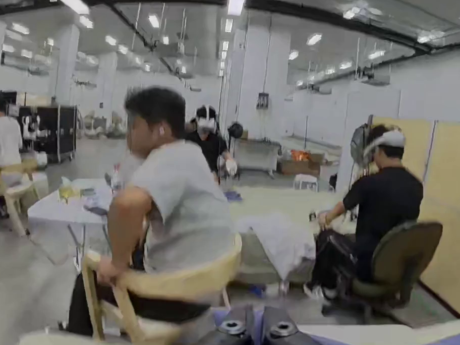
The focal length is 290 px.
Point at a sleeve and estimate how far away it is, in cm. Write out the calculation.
Pixel: (163, 182)
Endpoints: (139, 166), (179, 201)
Span in the image = √((179 − 139)² + (201 − 166)²) = 53 px
Actual span ≈ 14.5 cm
Depth = focal length × actual span / span in the image = 290 × 14.5 / 53 = 79.3 cm
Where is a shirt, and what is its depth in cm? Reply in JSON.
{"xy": [190, 222], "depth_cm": 85.1}
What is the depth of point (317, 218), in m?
2.065
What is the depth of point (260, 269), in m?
1.776
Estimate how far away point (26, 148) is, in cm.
432.1
